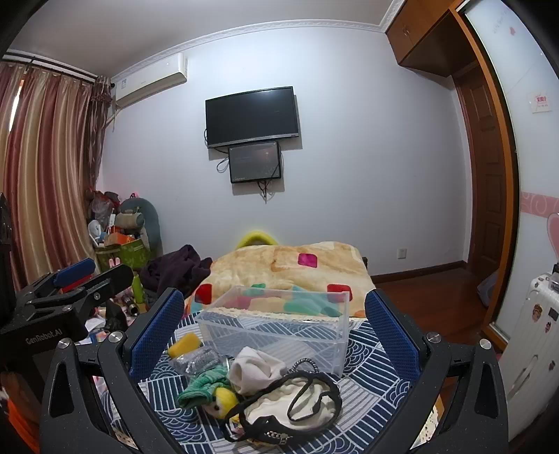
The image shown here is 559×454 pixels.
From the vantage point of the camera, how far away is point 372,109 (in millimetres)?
1468

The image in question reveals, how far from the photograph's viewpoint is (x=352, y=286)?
28.22 inches

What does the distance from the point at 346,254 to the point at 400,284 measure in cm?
115.0

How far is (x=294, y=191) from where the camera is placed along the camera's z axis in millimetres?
1672

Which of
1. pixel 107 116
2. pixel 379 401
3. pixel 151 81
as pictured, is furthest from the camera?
pixel 107 116

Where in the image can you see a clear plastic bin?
[280, 325]

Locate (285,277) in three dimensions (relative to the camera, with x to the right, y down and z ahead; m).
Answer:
(0.047, 0.170, 0.808)

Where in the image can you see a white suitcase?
(535,335)

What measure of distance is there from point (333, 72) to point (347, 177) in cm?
95.8

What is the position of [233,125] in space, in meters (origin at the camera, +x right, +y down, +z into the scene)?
(-0.310, -0.835, 1.532)

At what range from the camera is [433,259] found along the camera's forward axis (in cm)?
169.4

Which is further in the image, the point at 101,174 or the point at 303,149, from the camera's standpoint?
the point at 101,174

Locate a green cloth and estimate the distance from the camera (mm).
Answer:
(201,384), 218 mm

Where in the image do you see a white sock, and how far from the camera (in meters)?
(255,368), 0.227 meters

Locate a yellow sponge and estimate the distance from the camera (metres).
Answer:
[184, 344], 0.316 metres

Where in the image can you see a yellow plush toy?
[222, 403]

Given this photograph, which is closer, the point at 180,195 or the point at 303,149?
the point at 303,149

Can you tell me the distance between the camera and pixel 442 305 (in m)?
1.211

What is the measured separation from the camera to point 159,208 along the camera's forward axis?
178.5 centimetres

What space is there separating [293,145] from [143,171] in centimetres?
140.2

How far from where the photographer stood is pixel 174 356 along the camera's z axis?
291mm

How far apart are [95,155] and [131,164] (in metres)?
0.492

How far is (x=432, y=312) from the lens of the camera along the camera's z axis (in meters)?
1.180
